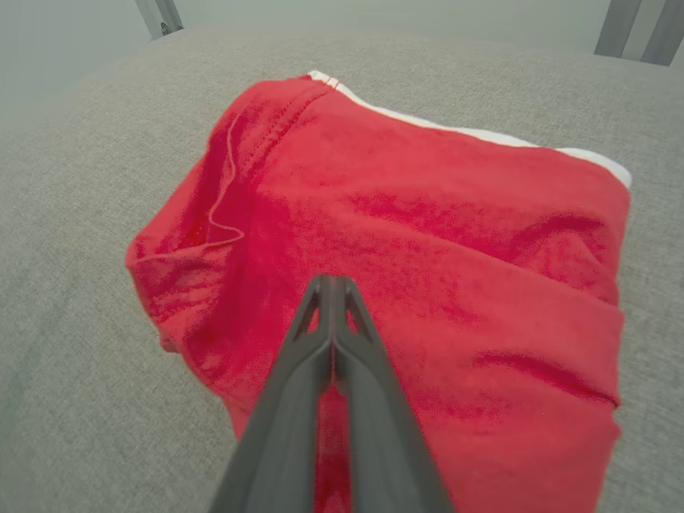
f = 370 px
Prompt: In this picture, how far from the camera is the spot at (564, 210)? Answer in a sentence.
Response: It's roughly 0.130m from the lens.

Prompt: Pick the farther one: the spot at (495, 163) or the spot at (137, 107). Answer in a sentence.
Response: That would be the spot at (137, 107).

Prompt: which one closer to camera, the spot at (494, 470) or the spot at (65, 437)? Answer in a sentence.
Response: The spot at (494, 470) is in front.

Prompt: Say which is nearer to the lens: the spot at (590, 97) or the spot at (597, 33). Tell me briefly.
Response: The spot at (590, 97), I think.

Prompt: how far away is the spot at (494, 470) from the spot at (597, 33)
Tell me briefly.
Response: About 0.656m, straight-line.

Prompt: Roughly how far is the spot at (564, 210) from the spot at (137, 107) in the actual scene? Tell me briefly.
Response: About 0.356m, straight-line.

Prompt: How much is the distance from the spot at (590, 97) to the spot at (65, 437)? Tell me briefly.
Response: Around 0.356m, point to point.

